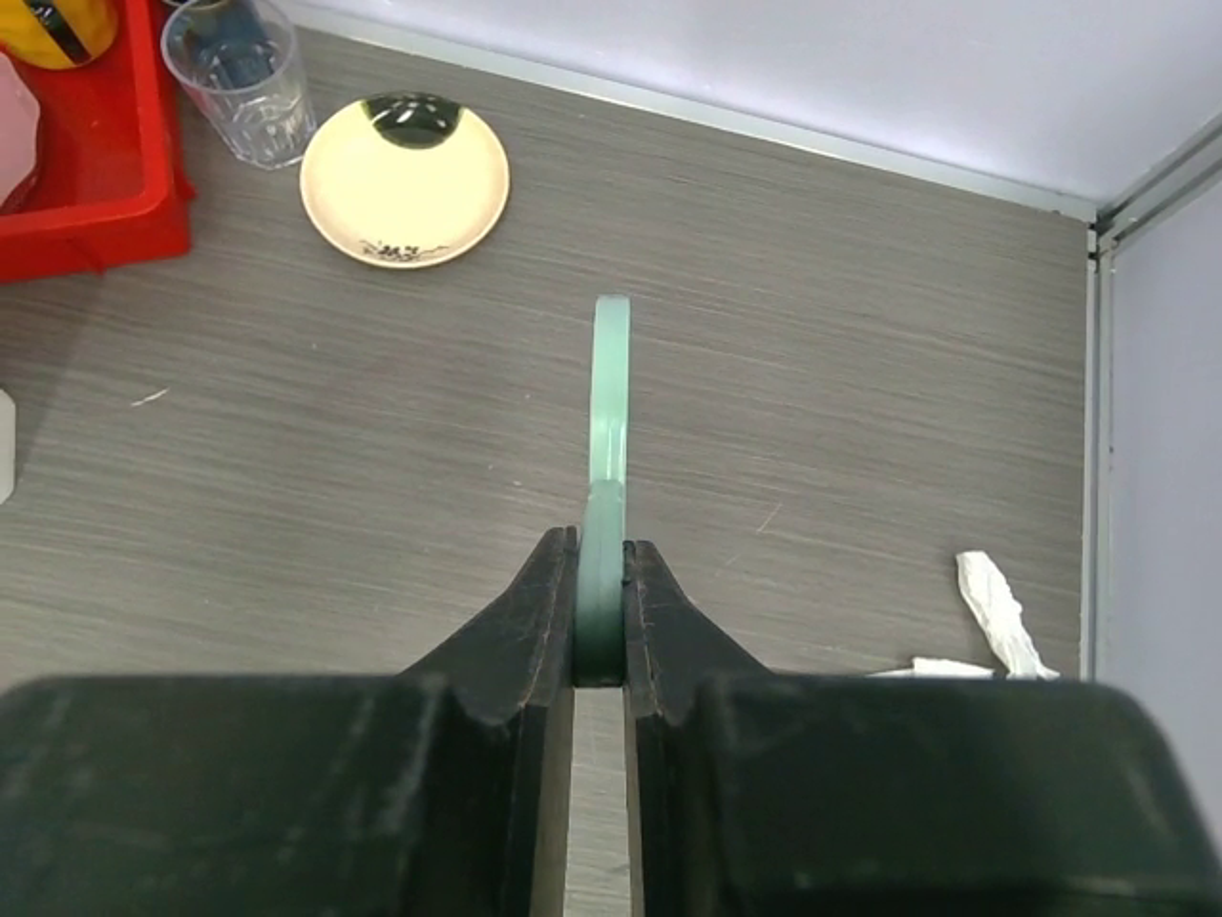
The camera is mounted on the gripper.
- need width of the cream plate at (405, 172)
a: 28.4 centimeters
b: 100.3 centimeters
c: 53.3 centimeters
d: 15.1 centimeters
- d: 15.1 centimeters
- distance the cream plate at (405, 172) and the red tray at (121, 182)
a: 6.1 centimeters
b: 20.0 centimeters
c: 36.1 centimeters
d: 11.1 centimeters
- b: 20.0 centimeters
